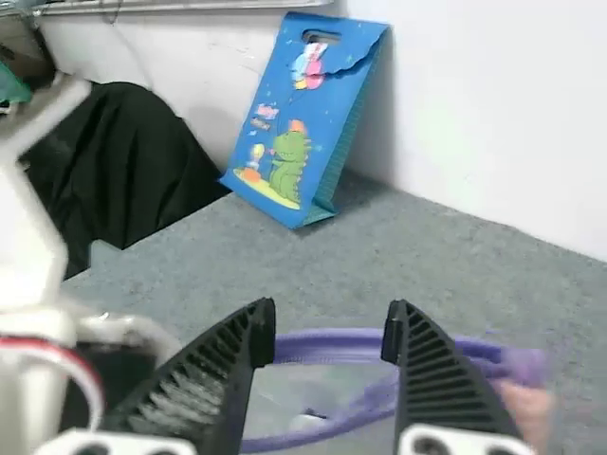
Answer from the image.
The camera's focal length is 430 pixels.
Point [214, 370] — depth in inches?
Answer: Depth: 3.7in.
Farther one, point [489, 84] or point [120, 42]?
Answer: Probably point [120, 42].
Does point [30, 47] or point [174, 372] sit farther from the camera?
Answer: The more distant is point [30, 47].
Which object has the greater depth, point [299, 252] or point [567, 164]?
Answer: Point [299, 252] sits farther back.
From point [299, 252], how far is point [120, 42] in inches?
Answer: Estimated: 38.6in.
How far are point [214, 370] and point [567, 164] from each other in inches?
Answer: The distance is about 16.7in.
